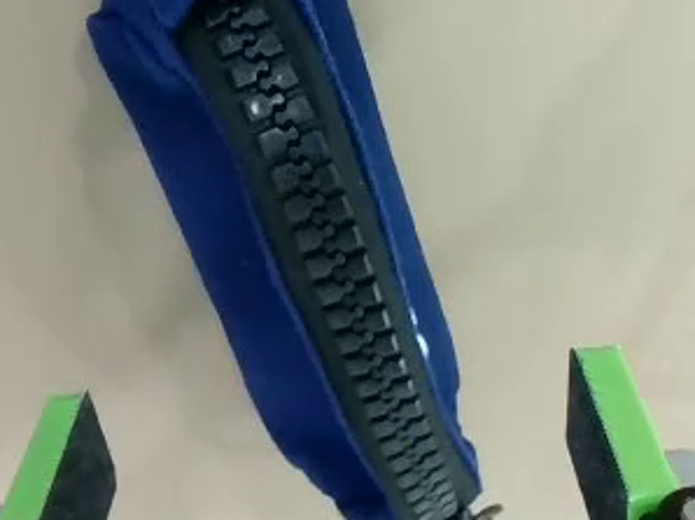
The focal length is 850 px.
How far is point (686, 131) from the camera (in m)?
0.315
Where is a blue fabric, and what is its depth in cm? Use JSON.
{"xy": [169, 143], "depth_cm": 25.3}
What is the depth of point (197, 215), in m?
0.266
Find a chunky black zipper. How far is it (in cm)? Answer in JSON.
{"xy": [248, 45], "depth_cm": 17.7}
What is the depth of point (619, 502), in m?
0.102
